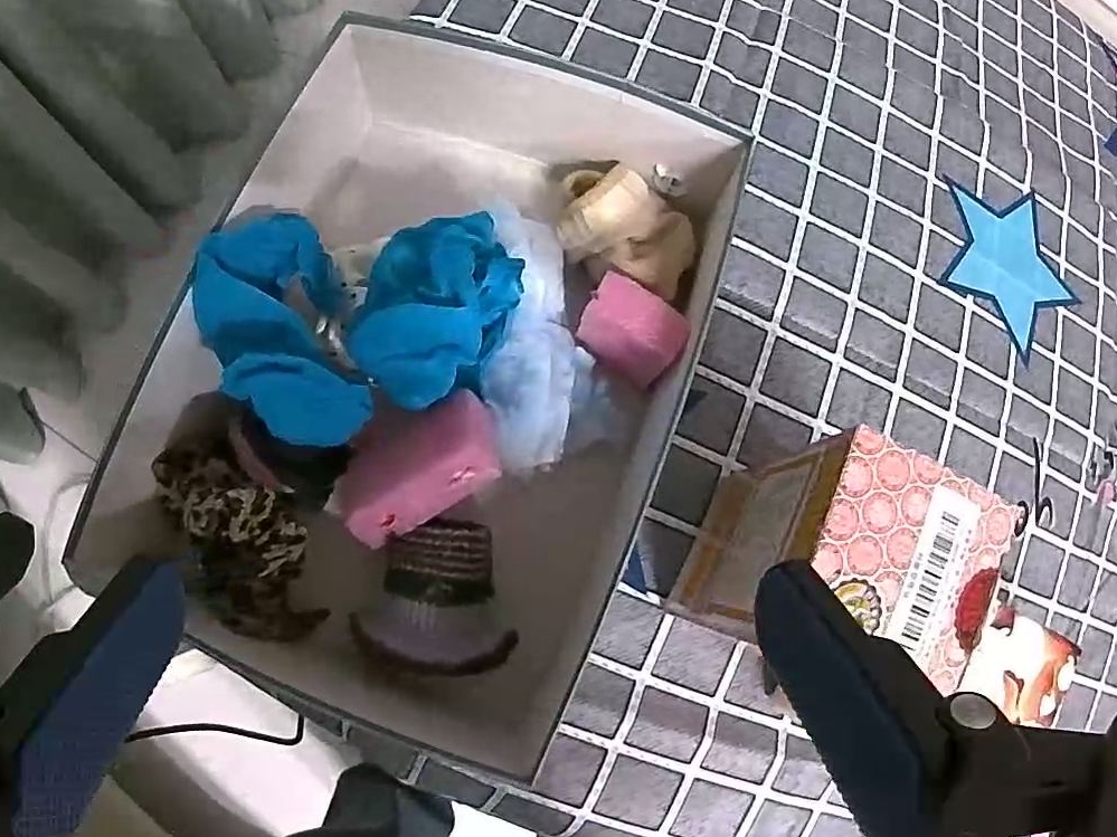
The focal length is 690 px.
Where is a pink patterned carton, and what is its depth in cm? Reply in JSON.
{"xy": [896, 529], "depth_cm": 17.8}
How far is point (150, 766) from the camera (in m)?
0.774
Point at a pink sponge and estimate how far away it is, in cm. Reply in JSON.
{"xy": [628, 327], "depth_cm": 27.9}
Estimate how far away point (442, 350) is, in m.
0.264
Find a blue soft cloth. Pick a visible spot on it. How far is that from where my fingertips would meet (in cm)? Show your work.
Where the fingertips would meet: pixel (471, 552), depth ~ 12.9 cm
Blue soft cloth: pixel (443, 292), depth ~ 25.6 cm
Ahead = object depth - fingertip depth = 25.6 - 12.9 = 12.7 cm
Right of the fingertips ~ -1.0 cm
Down from the fingertips ~ -6.3 cm
Distance = sqrt(ahead**2 + right**2 + down**2) = sqrt(12.7**2 + (-1.0)**2 + (-6.3)**2) = 14.2 cm
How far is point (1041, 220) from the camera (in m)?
0.354
